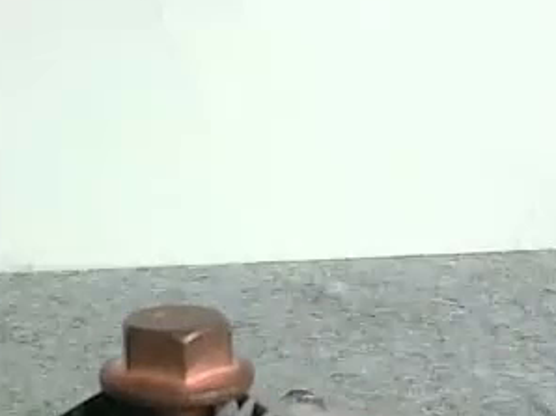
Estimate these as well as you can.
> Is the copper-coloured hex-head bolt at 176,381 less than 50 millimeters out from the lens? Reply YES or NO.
NO
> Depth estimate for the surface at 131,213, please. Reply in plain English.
It's about 444 millimeters away.
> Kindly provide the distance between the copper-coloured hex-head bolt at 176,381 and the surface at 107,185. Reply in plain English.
Straight line: 329 millimeters.
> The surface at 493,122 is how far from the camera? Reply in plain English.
The camera is 486 millimeters from the surface at 493,122.
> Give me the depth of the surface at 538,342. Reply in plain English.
Close to 415 millimeters.
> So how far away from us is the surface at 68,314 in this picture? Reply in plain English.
Roughly 390 millimeters.
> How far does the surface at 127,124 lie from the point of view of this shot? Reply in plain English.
Depth: 428 millimeters.
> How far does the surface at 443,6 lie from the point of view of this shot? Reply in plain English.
Maybe 453 millimeters.
